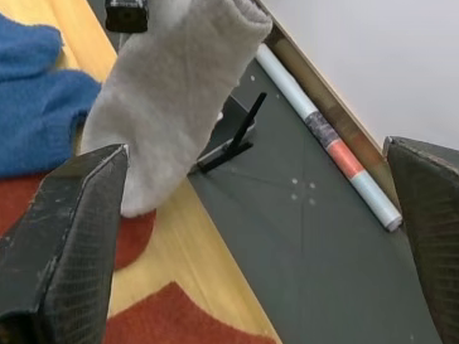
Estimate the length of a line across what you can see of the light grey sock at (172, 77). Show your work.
True size ≈ 6.2 cm
Edges: (118, 55), (224, 99)
Size in pixels = √((224 − 118)² + (99 − 55)²) = 115 px
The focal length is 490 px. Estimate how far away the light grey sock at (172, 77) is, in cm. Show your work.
Distance = focal length × true size ÷ size in pixels = 490 × 6.2 ÷ 115 = 26.4 cm
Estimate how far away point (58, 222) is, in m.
0.070
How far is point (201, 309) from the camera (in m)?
0.274
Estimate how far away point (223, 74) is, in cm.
23.5
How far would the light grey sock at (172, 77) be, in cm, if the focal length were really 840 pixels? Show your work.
Distance = focal length × true size ÷ size in pixels = 840 × 6.2 ÷ 115 = 45.3 cm
